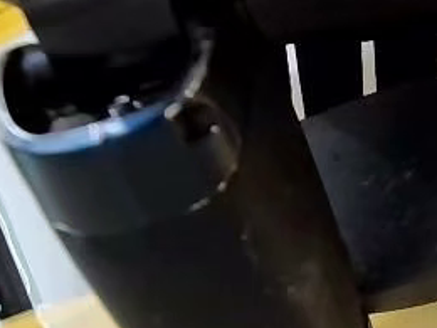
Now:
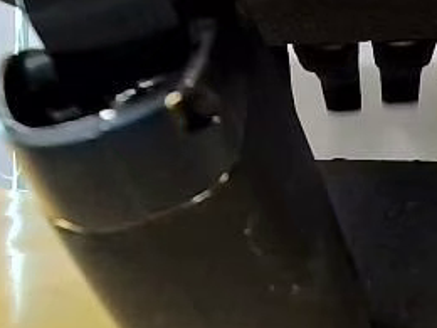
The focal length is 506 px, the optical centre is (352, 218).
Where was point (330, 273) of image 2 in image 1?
on the gripper
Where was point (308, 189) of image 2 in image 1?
on the gripper
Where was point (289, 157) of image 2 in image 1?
on the gripper
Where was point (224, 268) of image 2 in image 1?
on the gripper
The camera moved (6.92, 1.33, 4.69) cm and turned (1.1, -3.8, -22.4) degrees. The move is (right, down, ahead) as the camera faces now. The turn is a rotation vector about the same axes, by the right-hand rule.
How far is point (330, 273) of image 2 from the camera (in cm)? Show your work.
Match in image 1: it moves with the camera, so can't triangulate
Depth by eye ≈ 6.8 cm
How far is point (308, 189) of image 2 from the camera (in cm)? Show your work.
Match in image 1: it moves with the camera, so can't triangulate
Depth by eye ≈ 6.5 cm
